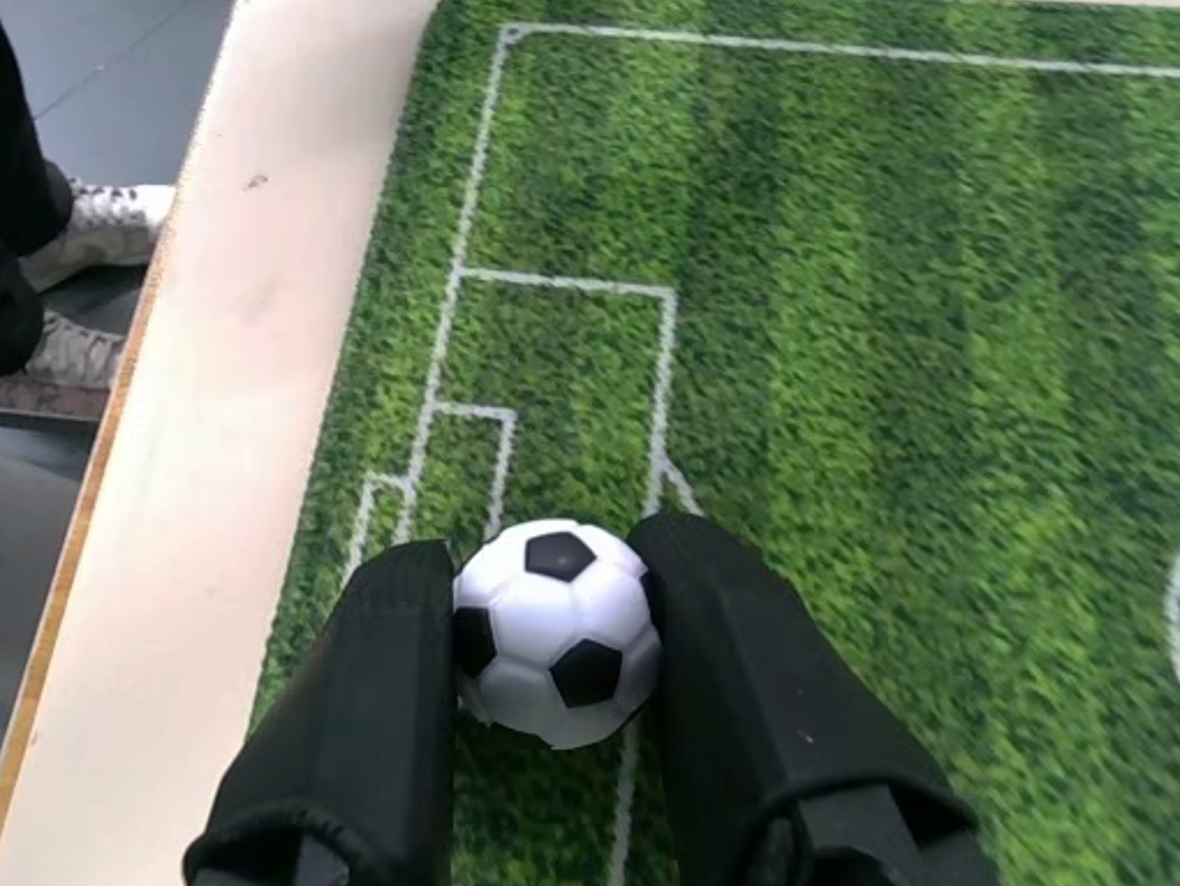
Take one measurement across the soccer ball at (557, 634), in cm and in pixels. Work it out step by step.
Real size ≈ 2.2 cm
Opposite edges: (551, 518), (564, 747)
Size in pixels = √((564 - 551)² + (747 - 518)²) = 229 px
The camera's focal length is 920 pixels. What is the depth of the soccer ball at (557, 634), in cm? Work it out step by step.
Distance = focal length · real size / size in pixels = 920 · 2.2 / 229 = 8.8 cm
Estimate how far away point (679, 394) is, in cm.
11.4
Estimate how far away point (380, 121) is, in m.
0.139
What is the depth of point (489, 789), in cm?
9.8
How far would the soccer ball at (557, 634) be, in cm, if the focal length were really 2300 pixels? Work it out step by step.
Distance = focal length · real size / size in pixels = 2300 · 2.2 / 229 = 22.1 cm
